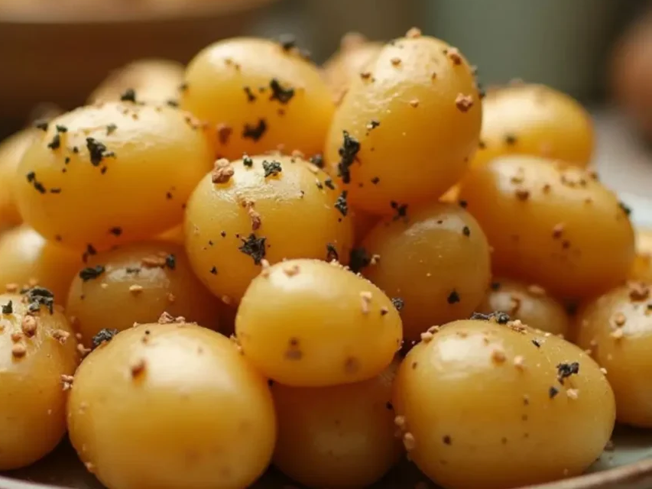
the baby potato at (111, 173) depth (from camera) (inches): 11.6
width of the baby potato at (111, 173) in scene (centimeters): 2.8
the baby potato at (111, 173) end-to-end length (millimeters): 40
